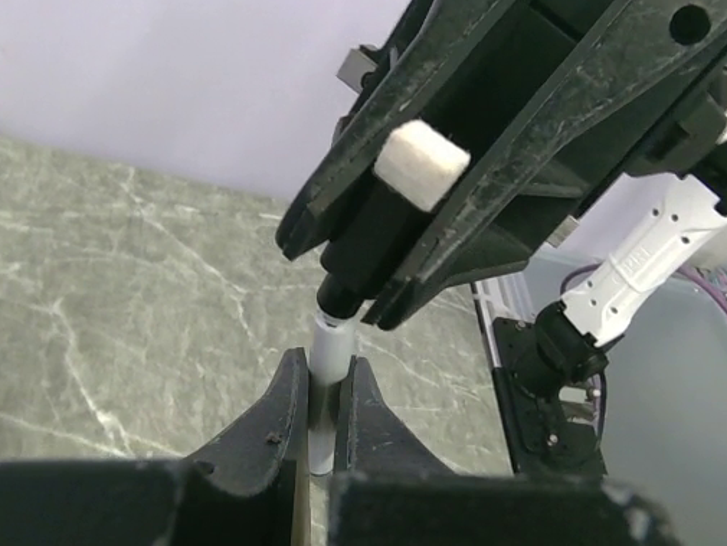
extra camera distance the spot at pixel (223, 136) compared to the spot at pixel (64, 509) (centimetres)	73.6
measured depth of the spot at pixel (393, 372) (centimetres)	66.6
viewer distance to the spot at pixel (619, 19) (centimetres)	10.6
distance camera to the spot at pixel (421, 326) (centimetres)	73.2
d(the spot at pixel (393, 372), the spot at pixel (495, 332)) (centimetres)	17.8
farther from camera (the spot at pixel (495, 332) vs the spot at pixel (364, 431))	spot at pixel (495, 332)
